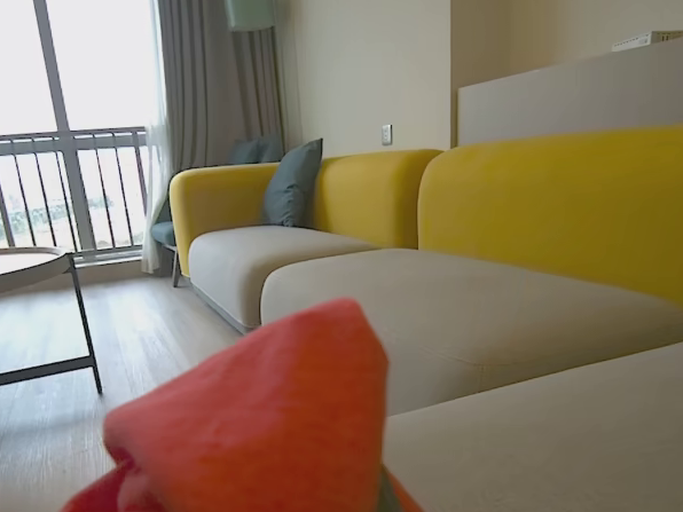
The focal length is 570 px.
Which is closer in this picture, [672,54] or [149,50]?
[672,54]

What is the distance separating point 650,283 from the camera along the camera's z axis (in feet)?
3.70

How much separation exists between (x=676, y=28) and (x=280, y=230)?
4.884ft

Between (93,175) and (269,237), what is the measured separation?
189.4 cm

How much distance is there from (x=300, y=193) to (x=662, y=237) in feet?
5.69

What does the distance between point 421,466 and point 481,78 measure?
200.9 cm

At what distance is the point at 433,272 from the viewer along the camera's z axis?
1366 millimetres

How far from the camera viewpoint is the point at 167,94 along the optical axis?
347.4cm

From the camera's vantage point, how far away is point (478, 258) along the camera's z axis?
5.382 feet

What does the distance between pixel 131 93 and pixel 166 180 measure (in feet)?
1.96

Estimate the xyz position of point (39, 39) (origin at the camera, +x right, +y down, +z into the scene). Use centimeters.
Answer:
(-178.5, -128.2, 335.5)

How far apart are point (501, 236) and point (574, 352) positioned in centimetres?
69.8

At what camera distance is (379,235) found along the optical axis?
6.974ft

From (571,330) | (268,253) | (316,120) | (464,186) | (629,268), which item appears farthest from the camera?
(316,120)

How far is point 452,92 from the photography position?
2.23m

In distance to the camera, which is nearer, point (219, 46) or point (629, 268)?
point (629, 268)

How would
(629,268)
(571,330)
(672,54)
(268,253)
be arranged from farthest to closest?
(268,253)
(672,54)
(629,268)
(571,330)

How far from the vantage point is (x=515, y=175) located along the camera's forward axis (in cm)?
149.1

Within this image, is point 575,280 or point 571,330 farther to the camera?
point 575,280

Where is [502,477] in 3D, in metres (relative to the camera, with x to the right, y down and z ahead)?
(0.143, 0.196, 0.494)

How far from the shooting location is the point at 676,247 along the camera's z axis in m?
1.08

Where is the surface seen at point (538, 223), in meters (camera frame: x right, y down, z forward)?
(0.476, -0.075, 1.420)

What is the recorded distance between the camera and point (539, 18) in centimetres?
214.8
